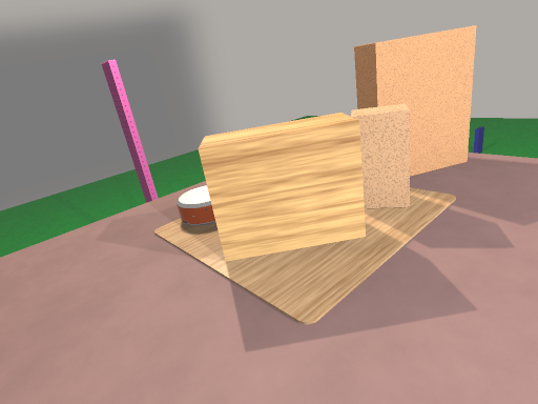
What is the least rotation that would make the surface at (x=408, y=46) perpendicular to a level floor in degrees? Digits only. 0
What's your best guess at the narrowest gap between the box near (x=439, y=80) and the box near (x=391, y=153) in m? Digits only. 0.050
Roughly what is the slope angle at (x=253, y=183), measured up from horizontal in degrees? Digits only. 90
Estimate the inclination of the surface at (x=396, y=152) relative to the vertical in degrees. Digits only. 0
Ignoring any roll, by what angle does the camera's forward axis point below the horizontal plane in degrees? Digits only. 22
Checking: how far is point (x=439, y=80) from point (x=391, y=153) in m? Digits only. 0.179
